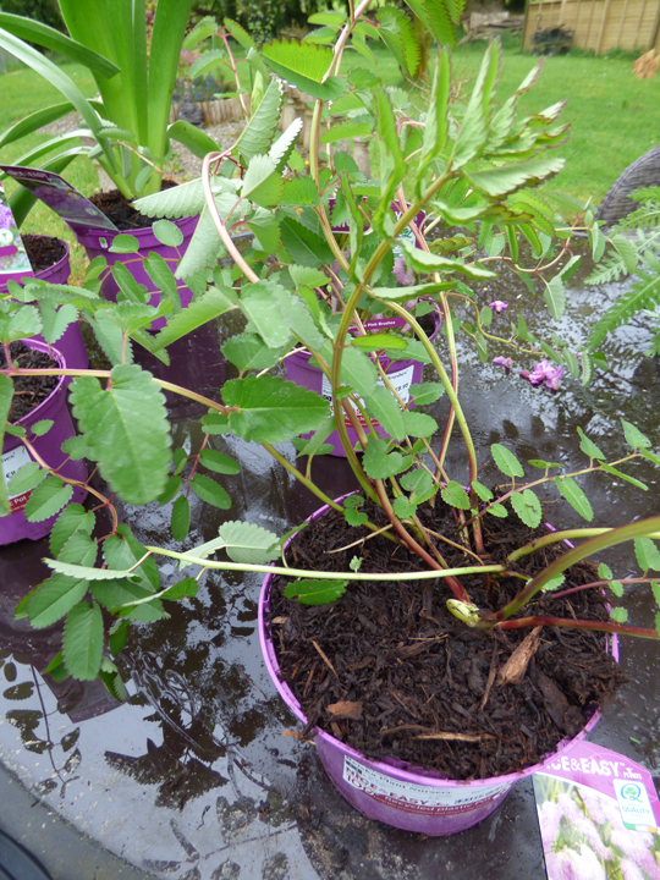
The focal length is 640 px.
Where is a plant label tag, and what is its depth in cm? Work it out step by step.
Pixel: (419, 791)
Endpoints: (345, 780), (502, 796)
Apparent span = √((502 − 345)² + (796 − 780)²) = 158 px
Real span ≈ 7.1 cm
Distance = focal length × real span ÷ apparent span = 640 × 7.1 ÷ 158 = 28.8 cm
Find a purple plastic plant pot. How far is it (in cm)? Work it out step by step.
Pixel: (402, 779)
Endpoints: (265, 664), (490, 813)
Apparent span = √((490 − 265)² + (813 − 664)²) = 270 px
Real span ≈ 12.4 cm
Distance = focal length × real span ÷ apparent span = 640 × 12.4 ÷ 270 = 29.4 cm
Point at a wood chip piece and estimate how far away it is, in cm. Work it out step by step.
Pixel: (520, 660)
Endpoints: (501, 686), (540, 627)
Apparent span = √((540 − 501)² + (686 − 627)²) = 71 px
Real span ≈ 3.2 cm
Distance = focal length × real span ÷ apparent span = 640 × 3.2 ÷ 71 = 28.8 cm
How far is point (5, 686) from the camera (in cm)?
38.8
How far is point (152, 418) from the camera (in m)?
0.196
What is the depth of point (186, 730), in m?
0.365
